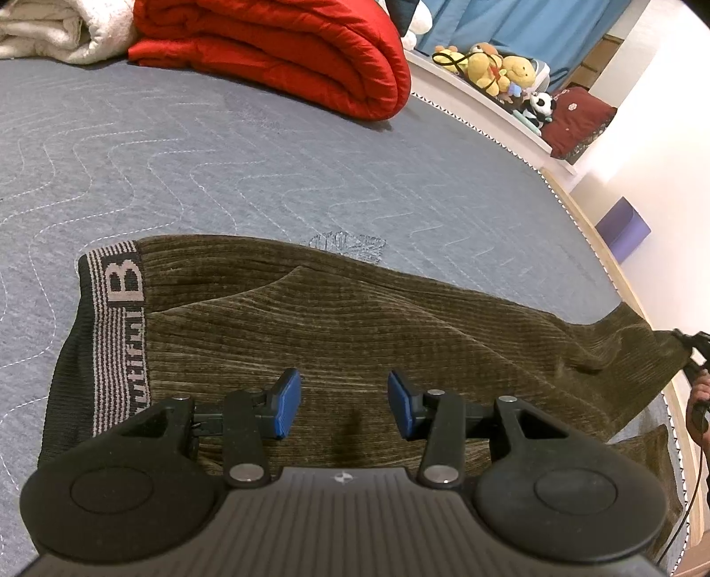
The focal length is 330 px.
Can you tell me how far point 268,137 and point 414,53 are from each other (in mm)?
973

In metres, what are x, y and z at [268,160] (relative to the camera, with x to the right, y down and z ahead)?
(-0.101, -0.177, 0.394)

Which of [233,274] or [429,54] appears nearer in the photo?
[233,274]

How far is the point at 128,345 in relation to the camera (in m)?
0.164

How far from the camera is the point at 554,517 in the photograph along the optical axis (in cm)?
4.0

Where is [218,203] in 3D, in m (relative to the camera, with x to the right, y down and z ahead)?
(-0.130, -0.095, 0.309)

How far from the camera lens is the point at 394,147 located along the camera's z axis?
601 mm

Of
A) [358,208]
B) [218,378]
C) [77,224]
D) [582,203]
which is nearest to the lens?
[218,378]

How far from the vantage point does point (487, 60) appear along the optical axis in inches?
41.48

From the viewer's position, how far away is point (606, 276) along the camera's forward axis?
827 millimetres

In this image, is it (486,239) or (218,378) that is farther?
(486,239)

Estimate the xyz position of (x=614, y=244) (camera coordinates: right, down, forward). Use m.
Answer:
(1.121, -0.216, 1.029)

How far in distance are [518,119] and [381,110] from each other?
1.006 m

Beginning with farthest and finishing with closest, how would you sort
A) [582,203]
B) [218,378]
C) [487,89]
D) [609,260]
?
[582,203] → [487,89] → [609,260] → [218,378]

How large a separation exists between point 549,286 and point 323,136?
48.6 cm

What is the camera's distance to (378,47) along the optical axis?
475 mm

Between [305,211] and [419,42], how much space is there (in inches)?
65.12

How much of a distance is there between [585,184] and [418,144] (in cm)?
118.9

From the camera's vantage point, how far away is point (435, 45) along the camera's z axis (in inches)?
52.31

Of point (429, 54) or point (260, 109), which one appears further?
point (429, 54)

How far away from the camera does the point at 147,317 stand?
0.176 meters

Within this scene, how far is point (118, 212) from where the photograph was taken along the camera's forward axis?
0.804 ft

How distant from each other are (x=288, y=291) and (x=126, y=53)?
28.39 inches
